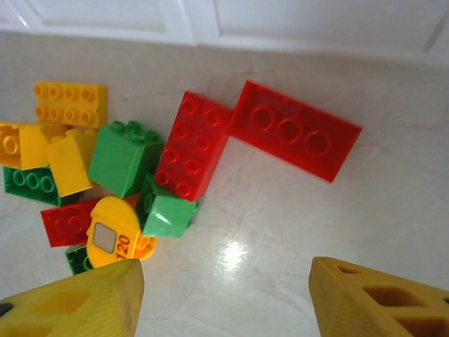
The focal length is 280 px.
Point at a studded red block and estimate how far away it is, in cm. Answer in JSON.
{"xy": [299, 133], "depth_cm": 14.4}
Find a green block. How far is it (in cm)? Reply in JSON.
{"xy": [128, 151], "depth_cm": 17.2}
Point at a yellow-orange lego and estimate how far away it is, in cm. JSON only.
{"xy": [75, 104], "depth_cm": 20.8}
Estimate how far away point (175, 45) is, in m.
0.183
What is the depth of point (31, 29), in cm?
18.6
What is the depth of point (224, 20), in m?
0.131
